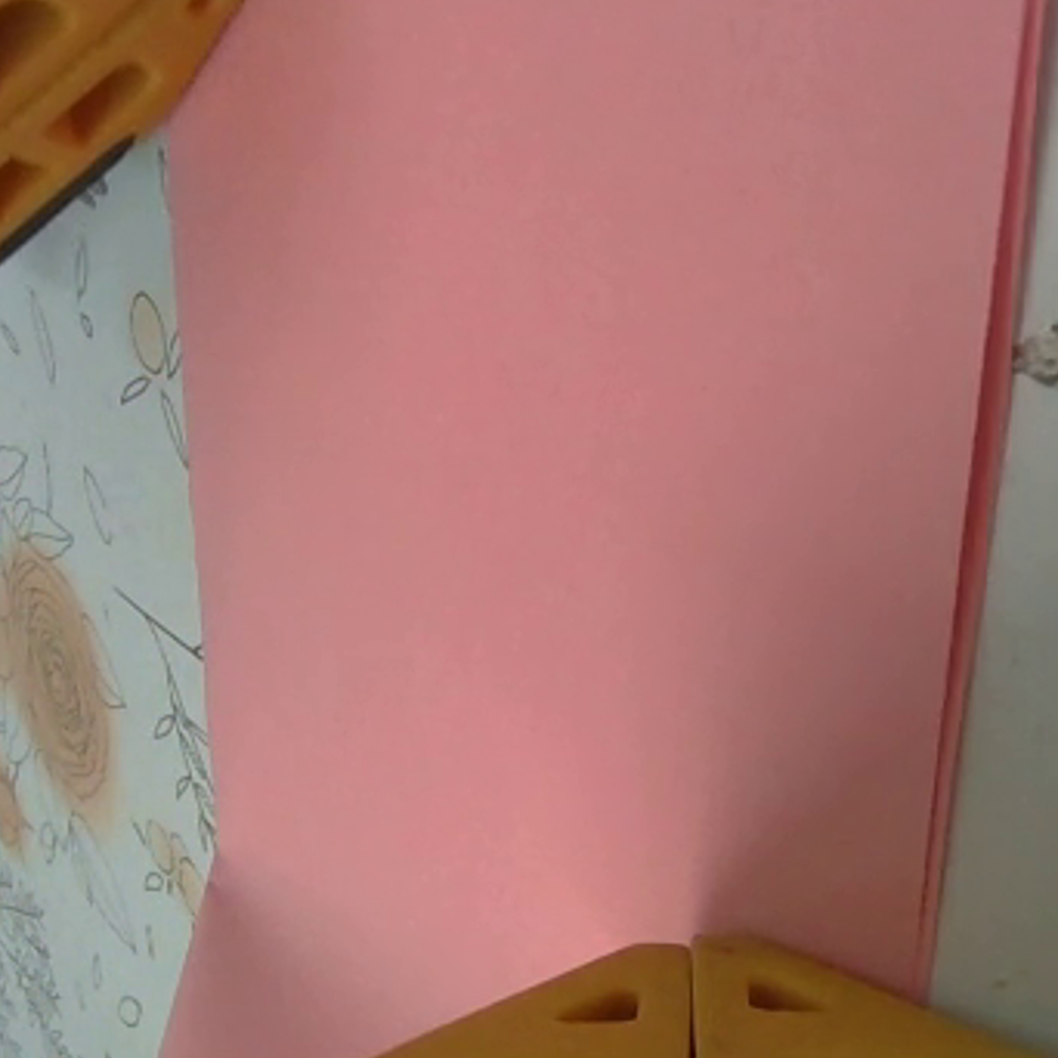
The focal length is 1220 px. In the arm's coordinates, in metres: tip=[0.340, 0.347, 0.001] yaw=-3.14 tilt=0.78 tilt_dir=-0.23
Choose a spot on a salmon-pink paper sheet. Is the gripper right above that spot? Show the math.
Salmon-pink paper sheet: at (598, 174)
Spot straight below the gripper: (700, 1001)
Gap right in the image ≈ -0.005 m
Gap up in the image ≈ 0.061 m
Image right, in the arm's axes = (cos(yaw), sin(yaw)) = (cos(-3.14), sin(-3.14)) = (-1.000, -0.002)
Image up, in the arm's axes = (-sin(yaw), cos(yaw)) = (0.002, -1.000)
Move = gap right * image right + gap up * image up = -0.005 * (-1.000, -0.002) + 0.061 * (0.002, -1.000) = (0.005, -0.061) m
Target = tip + move = (0.340, 0.347) + (0.005, -0.061) = (0.345, 0.286) m
Distance to move = sqrt(0.005^2 + (-0.061)^2) = 0.061 m
Lined up (within 0.02 m)? 0.061 >= 0.02, so no
